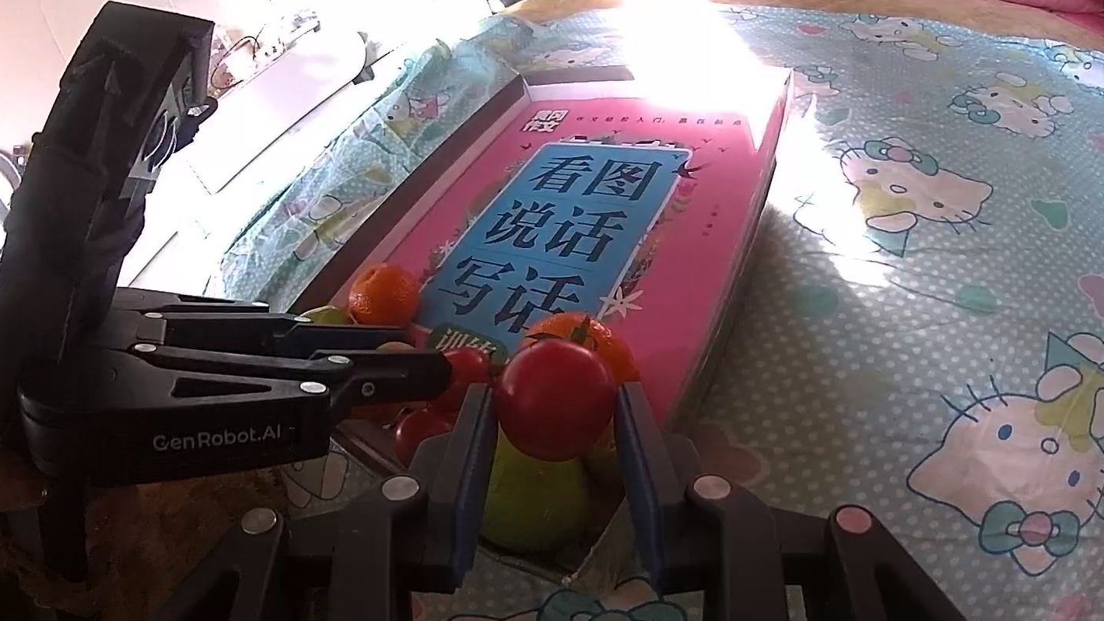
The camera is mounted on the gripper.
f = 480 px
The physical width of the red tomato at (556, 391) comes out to 2.9 centimeters.
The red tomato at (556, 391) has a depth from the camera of 11.3 centimeters.
